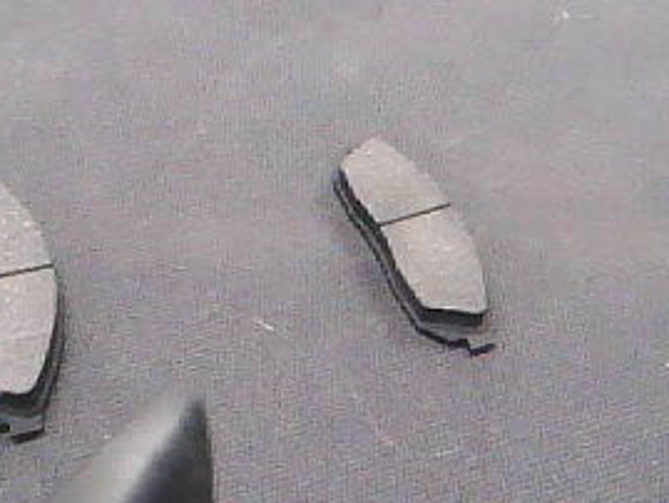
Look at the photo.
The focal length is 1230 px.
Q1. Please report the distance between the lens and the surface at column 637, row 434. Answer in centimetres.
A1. 41.2

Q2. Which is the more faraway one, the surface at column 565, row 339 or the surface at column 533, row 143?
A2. surface at column 533, row 143

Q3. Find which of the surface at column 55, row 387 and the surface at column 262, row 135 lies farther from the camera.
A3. surface at column 262, row 135

